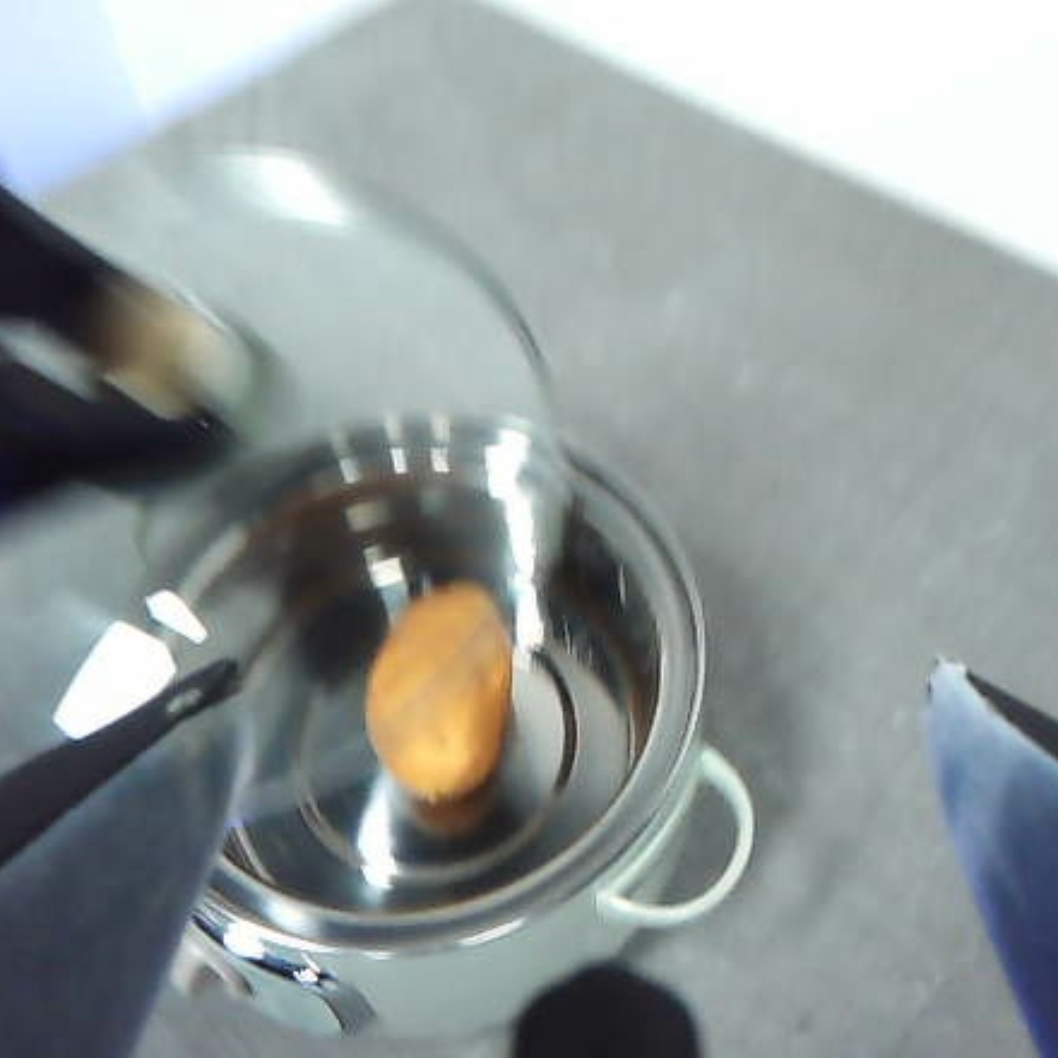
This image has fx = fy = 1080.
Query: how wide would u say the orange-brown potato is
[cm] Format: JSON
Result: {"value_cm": 6.0}
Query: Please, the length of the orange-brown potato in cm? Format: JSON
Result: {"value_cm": 9.2}
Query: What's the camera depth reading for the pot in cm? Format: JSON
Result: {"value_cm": 40.4}
